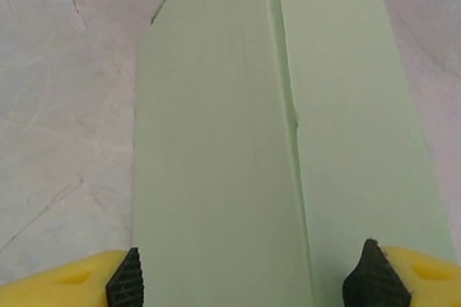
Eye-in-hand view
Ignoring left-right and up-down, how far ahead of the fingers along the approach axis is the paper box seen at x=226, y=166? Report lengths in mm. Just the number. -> 40
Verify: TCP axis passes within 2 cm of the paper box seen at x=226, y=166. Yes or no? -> Yes.
